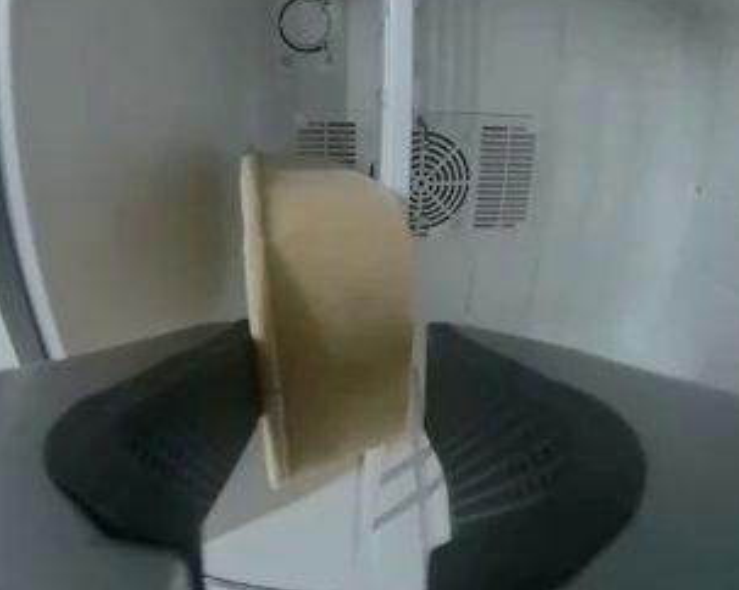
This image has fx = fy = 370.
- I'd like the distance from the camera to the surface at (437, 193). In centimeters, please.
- It's about 28 centimetres away.
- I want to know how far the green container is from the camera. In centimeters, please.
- I can't answer that: there isn't a green container in the photo.
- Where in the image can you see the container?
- (335, 310)
